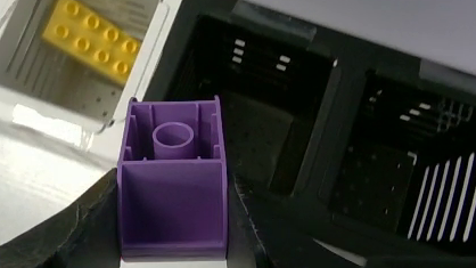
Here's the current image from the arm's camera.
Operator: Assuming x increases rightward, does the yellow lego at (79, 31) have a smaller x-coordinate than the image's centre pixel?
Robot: yes
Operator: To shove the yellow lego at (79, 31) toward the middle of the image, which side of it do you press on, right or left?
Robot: left
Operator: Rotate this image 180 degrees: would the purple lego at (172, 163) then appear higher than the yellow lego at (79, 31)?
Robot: yes
